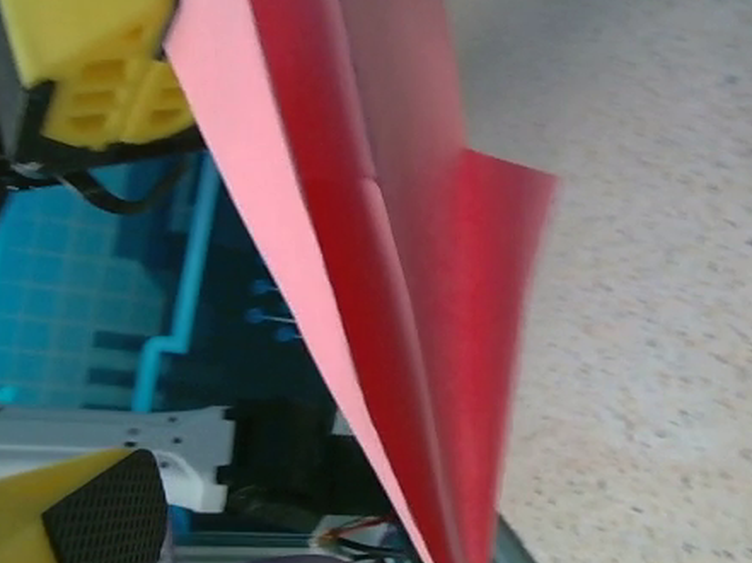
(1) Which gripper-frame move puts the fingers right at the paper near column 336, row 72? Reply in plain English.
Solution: The move is 0.024 m to the left, 0.048 m up and 0.041 m forward.
